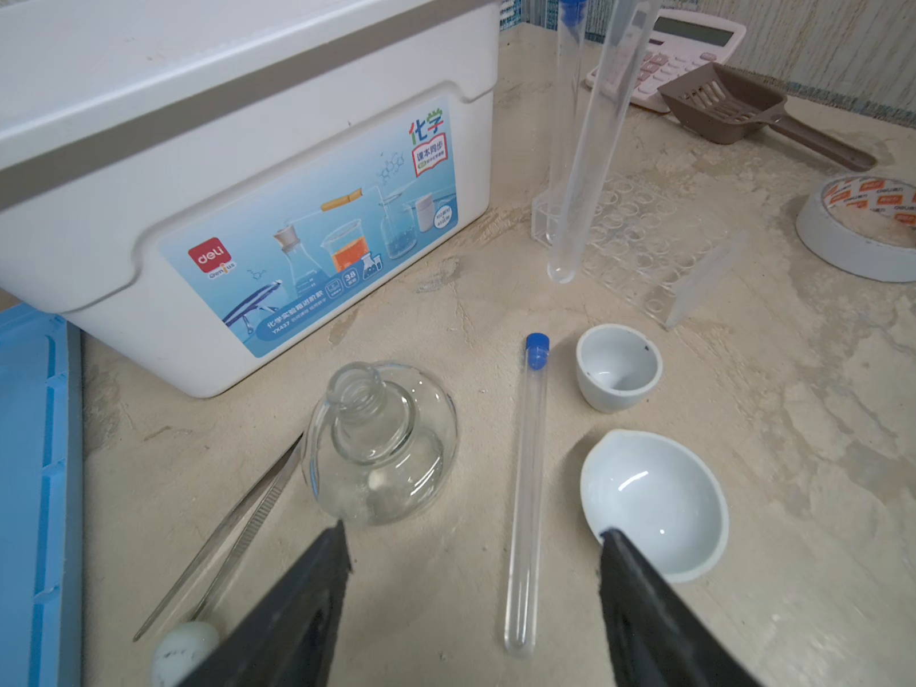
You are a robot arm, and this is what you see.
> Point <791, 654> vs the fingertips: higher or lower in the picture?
Point <791, 654> is lower in the picture.
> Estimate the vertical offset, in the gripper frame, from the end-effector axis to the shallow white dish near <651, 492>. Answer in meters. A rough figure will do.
For the arm to point straight at the shallow white dish near <651, 492>, its up/down shift in the tool frame is 0.07 m down.
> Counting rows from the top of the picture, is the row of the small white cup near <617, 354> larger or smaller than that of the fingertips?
The row number is smaller for the small white cup near <617, 354>.
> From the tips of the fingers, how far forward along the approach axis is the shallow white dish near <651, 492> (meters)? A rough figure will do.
The remaining forward travel before the fingers are even with the shallow white dish near <651, 492> is 0.08 m.
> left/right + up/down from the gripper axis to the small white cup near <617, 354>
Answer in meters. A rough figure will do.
The sideways and vertical offset from the gripper's axis to the small white cup near <617, 354> is 0.09 m right and 0.03 m down.
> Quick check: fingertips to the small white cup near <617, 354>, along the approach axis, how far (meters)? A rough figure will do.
Along the gripper's pointing direction, the small white cup near <617, 354> lies ahead of the fingertips by 0.14 m.
